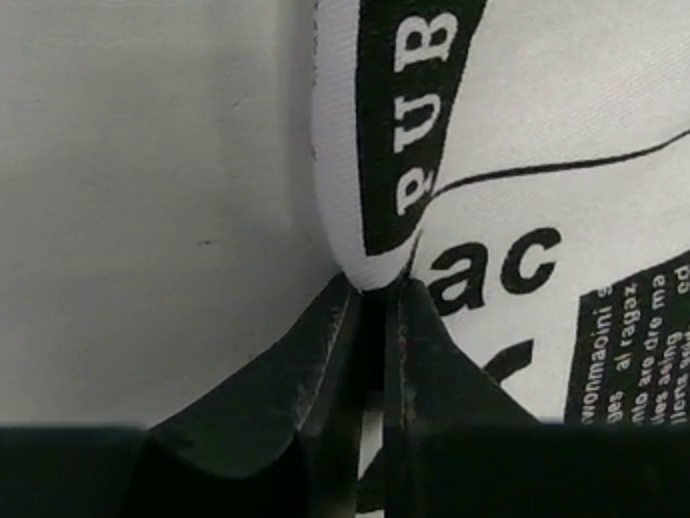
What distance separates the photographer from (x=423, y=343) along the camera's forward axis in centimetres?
10.8

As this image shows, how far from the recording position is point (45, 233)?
0.120 meters

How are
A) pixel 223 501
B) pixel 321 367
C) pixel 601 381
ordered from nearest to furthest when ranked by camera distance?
1. pixel 223 501
2. pixel 321 367
3. pixel 601 381

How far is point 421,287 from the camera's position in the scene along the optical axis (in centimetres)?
13.5

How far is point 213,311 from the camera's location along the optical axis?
137 millimetres

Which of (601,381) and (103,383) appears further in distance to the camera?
(601,381)

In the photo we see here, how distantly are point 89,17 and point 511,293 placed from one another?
8.9 cm

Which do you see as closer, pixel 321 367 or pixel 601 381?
pixel 321 367

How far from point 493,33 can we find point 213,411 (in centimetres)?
7.3

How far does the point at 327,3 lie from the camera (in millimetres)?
110

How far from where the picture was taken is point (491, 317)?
152 mm

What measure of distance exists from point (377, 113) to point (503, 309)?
2.09 inches

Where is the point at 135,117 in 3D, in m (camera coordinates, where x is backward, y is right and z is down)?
(-0.115, -0.030, -0.021)

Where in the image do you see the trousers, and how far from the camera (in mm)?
(637,113), 141 mm

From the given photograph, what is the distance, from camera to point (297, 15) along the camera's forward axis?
11.3cm

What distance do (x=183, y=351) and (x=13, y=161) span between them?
44mm

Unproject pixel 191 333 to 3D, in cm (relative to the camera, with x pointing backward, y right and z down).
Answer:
(-13.7, -2.6, 1.2)

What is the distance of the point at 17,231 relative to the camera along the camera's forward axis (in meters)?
0.118
